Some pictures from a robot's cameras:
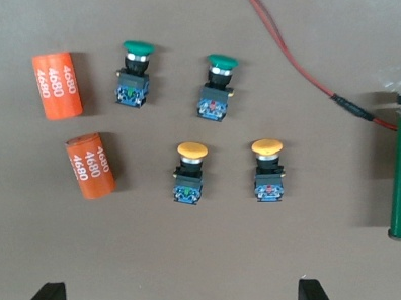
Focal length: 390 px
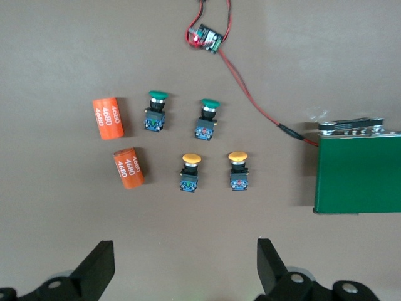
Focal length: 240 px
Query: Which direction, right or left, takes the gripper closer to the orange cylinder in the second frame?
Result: Left
